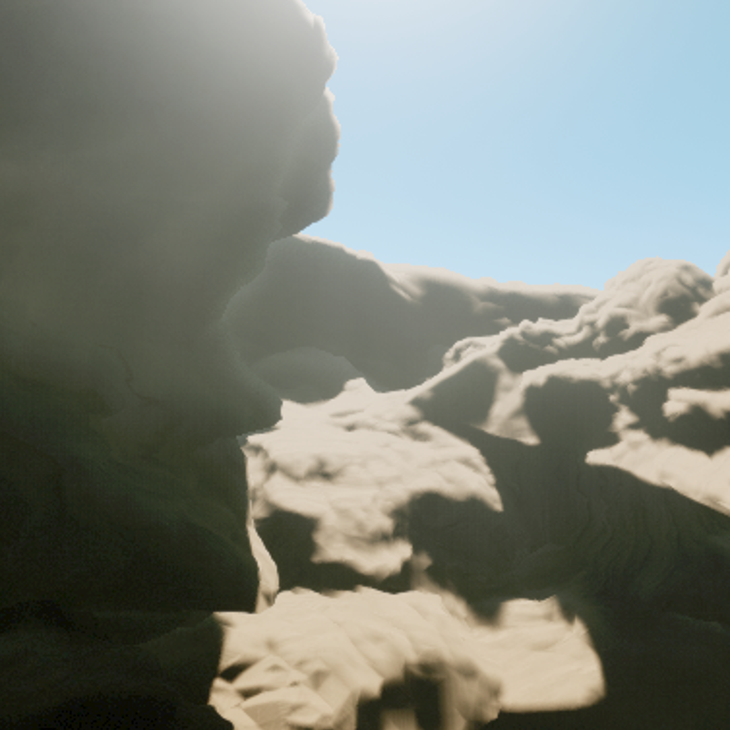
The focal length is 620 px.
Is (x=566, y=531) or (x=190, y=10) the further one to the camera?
(x=566, y=531)

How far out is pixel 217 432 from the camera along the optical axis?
20180mm

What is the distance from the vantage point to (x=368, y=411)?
42.4 meters

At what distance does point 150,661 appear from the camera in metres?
11.7

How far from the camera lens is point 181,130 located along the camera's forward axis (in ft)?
68.0

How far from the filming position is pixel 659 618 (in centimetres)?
2998

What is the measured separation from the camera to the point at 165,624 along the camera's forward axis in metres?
17.8

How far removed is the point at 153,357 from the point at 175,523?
5427 millimetres

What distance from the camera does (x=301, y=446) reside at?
35002mm

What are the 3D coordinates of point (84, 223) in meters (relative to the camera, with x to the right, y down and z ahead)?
(-8.20, -4.20, 19.94)

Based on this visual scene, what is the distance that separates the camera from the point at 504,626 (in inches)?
1123

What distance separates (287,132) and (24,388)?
41.9 ft

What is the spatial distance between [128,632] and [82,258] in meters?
10.8

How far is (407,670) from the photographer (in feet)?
76.9

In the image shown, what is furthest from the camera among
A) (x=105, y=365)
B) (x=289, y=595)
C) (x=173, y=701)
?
(x=289, y=595)

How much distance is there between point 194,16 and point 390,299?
4391 centimetres

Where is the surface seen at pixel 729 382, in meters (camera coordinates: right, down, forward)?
(18.68, 0.90, 29.45)

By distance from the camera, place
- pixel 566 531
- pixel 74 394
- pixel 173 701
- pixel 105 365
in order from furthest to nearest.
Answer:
pixel 566 531 > pixel 105 365 > pixel 74 394 > pixel 173 701

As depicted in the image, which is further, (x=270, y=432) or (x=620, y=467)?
(x=270, y=432)

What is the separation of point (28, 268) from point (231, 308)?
39692 mm

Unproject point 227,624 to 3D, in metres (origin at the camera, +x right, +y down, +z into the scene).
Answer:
(-4.70, 9.19, 22.71)

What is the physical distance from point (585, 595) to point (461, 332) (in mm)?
41760
